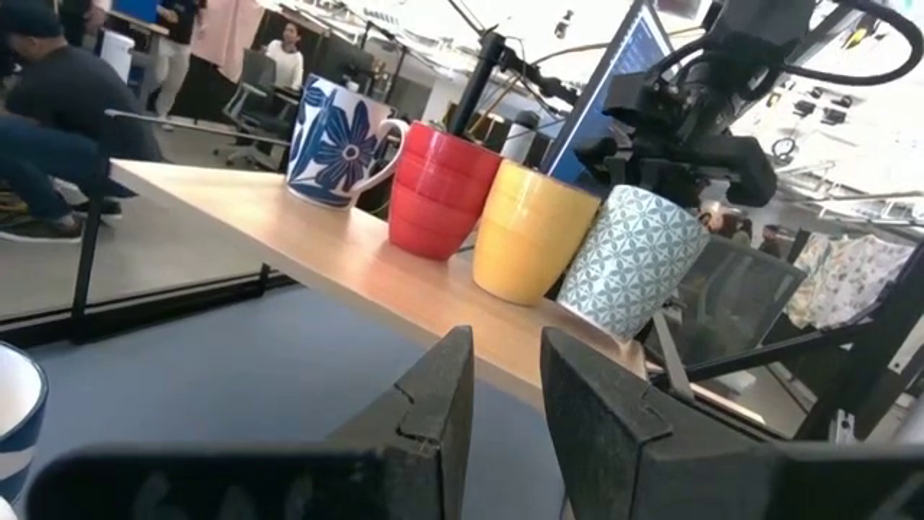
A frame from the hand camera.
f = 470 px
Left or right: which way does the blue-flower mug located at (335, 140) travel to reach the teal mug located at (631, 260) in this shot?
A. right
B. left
A
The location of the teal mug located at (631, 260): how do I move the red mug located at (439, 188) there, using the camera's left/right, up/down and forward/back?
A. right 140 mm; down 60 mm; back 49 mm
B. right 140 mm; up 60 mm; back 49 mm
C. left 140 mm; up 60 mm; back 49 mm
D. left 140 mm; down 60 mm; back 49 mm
A
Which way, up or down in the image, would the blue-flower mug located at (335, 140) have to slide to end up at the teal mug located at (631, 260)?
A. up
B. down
B
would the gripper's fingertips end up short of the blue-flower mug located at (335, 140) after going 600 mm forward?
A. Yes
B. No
B
